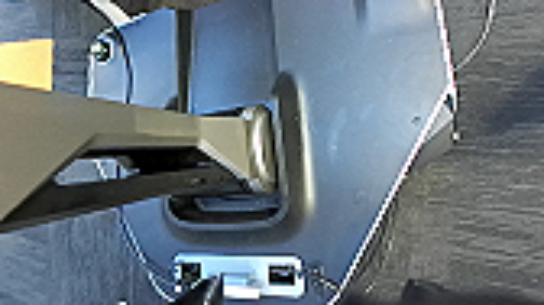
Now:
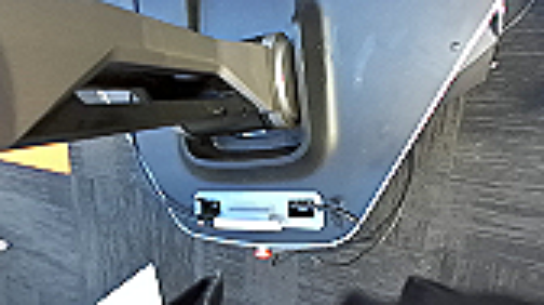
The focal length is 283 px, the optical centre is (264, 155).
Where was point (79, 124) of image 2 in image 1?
[50, 205]
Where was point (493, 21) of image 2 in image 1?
[448, 100]
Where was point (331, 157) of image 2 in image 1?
[310, 221]
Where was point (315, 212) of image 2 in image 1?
[296, 278]
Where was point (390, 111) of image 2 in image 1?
[363, 178]
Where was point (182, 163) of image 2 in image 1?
[165, 225]
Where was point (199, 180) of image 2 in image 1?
[180, 241]
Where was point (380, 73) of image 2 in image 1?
[352, 142]
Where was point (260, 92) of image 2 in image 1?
[238, 161]
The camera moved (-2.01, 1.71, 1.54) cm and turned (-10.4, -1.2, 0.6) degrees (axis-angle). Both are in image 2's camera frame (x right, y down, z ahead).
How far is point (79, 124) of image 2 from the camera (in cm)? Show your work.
Match in image 1: (50, 205)
Lens distortion: small
Without the rotation = (50, 205) rotated by (10.4, 1.2, -0.6) degrees = (63, 155)
Disparity in y = 155 - 124 = 31 px
Pixels from centre = 155 - 155 = 0 px
Depth = (focal length * move down - pixels from centre * move ahead) / disparity = (283 * 1.71 - 0 * 1.54) / 31 = (483.93 - 0) / 31 = 483.93 / 31 = 15.6 cm
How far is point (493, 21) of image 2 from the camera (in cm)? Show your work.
Match in image 1: (448, 100)
Lens distortion: small
Without the rotation = (448, 100) rotated by (10.4, 1.2, -0.6) degrees = (466, 41)
Disparity in x = 466 - 493 = -27 px
Pixels from centre = 466 - 264 = 202 px
Depth = (focal length * move right - pixels from centre * move ahead) / disparity = (283 * (-2.01) - 202 * 1.54) / (-27) = (-568.83 - 311.08) / (-27) = -879.91 / (-27) = 32.6 cm
